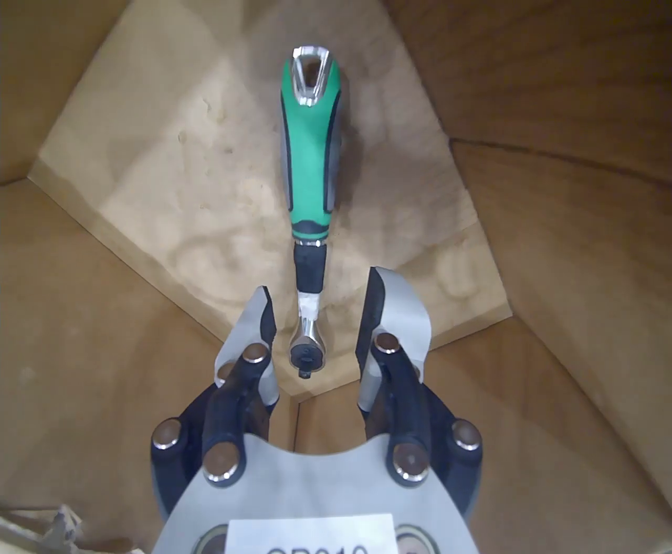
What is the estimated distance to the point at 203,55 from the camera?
12.0cm

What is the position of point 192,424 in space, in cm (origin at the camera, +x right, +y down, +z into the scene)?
(-4.0, 4.4, 7.0)

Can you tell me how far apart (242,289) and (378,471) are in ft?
0.53

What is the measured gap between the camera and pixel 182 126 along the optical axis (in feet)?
0.45

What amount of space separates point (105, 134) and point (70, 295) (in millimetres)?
98

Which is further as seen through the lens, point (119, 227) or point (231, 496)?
point (119, 227)

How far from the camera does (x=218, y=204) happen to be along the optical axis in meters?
0.16

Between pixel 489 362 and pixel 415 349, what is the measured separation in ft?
0.51

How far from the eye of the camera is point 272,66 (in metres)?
0.12

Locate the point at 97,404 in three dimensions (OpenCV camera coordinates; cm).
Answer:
(-13.0, 7.4, 13.1)

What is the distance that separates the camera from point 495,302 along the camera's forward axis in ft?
0.67

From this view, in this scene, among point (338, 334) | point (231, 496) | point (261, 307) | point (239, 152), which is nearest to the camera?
point (231, 496)

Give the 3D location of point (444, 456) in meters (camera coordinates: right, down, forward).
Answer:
(0.029, 0.049, 0.064)

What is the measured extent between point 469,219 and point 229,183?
0.509ft

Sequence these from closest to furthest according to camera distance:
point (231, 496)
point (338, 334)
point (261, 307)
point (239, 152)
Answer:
point (231, 496), point (261, 307), point (239, 152), point (338, 334)

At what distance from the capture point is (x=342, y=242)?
175 millimetres

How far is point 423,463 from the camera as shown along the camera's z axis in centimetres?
6.0

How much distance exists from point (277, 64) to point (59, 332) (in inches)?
7.32

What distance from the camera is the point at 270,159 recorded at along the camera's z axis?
147mm

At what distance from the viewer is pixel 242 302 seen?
20.2cm

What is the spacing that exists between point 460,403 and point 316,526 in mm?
180

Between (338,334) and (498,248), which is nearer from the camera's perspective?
(498,248)

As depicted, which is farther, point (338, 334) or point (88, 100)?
point (338, 334)
